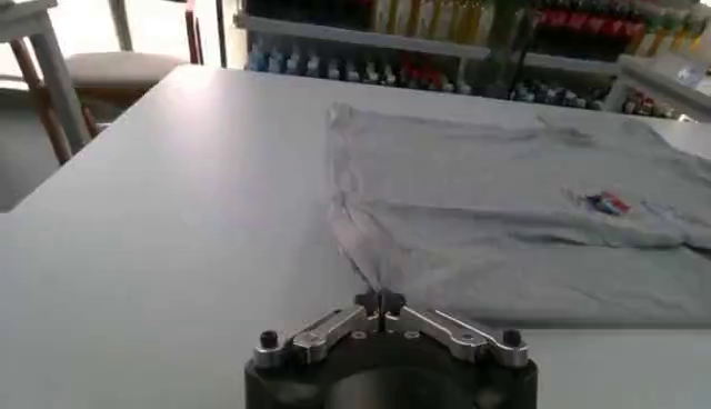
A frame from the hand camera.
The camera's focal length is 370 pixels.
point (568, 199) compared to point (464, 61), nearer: Point (568, 199)
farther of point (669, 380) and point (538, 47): Point (538, 47)
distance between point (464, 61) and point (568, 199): 4.2 feet
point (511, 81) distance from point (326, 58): 2.3 feet
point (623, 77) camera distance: 3.9 feet
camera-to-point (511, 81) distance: 4.1 feet
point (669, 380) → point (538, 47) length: 4.5 feet
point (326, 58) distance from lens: 4.7 feet
